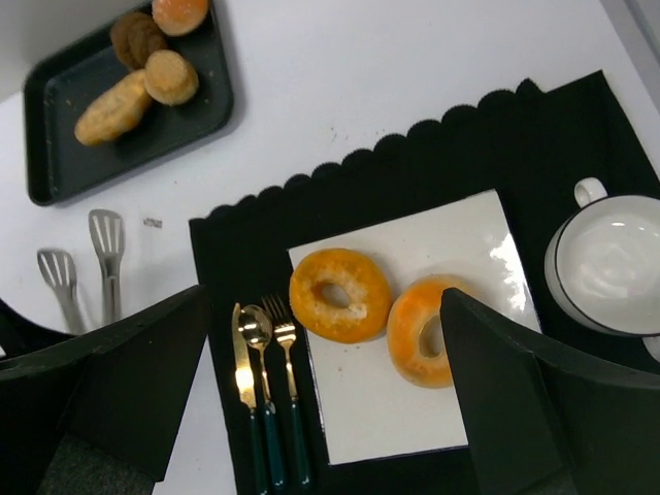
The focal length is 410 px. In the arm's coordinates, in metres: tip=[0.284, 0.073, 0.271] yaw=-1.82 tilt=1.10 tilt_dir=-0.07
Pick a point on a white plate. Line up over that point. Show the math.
White plate: pixel (376, 417)
Spot straight below the gripper: (417, 312)
Error right in the picture: about -0.045 m
Error up in the picture: about -0.093 m
Picture right, in the arm's axes = (cos(yaw), sin(yaw)) = (cos(-1.82), sin(-1.82)) = (-0.247, -0.969)
Picture up, in the arm's axes = (-sin(yaw), cos(yaw)) = (0.969, -0.247)
Move = error right * picture right + error up * picture up = -0.045 * (-0.247, -0.969) + (-0.093) * (0.969, -0.247) = (-0.079, 0.067) m
Goal = tip + move = (0.284, 0.073) + (-0.079, 0.067) = (0.205, 0.140) m
Distance to move = sqrt((-0.079)^2 + 0.067^2) = 0.104 m
Lined up before moving (within 0.02 m)? 0.104 >= 0.02, so no
